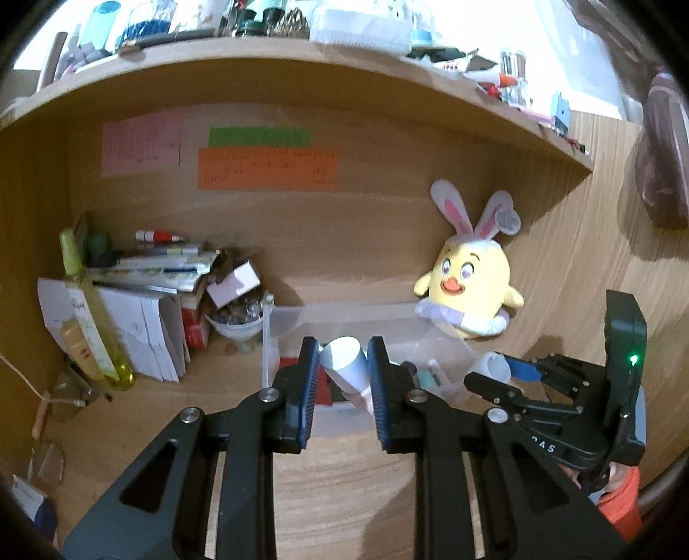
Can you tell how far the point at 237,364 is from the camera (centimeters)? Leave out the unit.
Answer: 33.7
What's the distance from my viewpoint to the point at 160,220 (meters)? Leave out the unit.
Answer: 0.328
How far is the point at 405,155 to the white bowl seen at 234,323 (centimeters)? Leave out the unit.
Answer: 36.5
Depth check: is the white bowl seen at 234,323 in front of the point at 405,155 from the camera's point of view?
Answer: yes
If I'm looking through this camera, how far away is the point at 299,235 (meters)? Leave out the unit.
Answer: 0.411
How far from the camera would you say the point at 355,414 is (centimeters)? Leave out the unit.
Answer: 23.6
